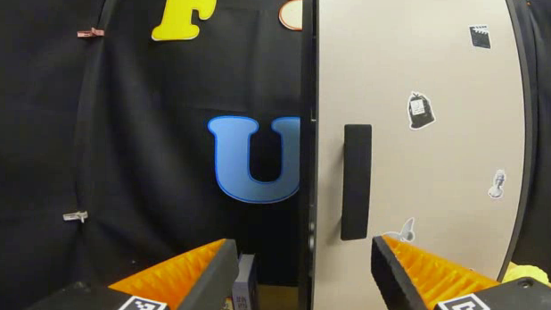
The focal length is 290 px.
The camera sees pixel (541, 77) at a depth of 78.6 cm.
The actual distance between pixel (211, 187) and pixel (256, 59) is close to 47.7 cm.
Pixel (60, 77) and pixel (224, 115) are 58.2 cm apart.
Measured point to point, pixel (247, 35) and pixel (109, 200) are 80.7 cm apart.
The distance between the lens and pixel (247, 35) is 84.2 cm.
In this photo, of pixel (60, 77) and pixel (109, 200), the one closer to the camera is pixel (60, 77).
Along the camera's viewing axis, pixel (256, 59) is 84.4 cm out.
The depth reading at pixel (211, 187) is 88.5 cm.
